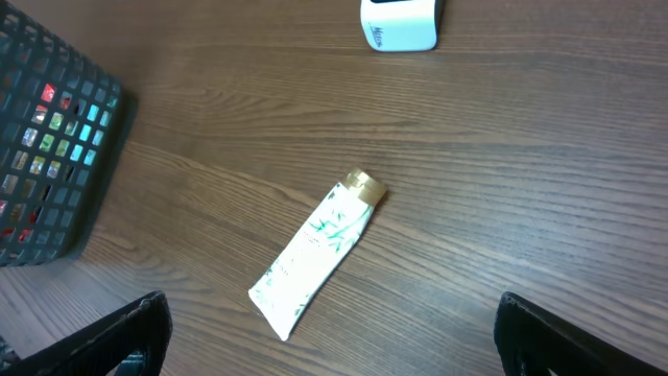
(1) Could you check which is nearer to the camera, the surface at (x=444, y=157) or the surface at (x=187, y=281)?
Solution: surface at (x=444, y=157)
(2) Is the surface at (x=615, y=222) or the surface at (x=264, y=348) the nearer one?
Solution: surface at (x=615, y=222)
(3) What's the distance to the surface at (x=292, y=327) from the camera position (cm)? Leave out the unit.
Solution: 39.7
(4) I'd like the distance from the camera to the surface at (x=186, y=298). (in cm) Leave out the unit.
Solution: 47.6
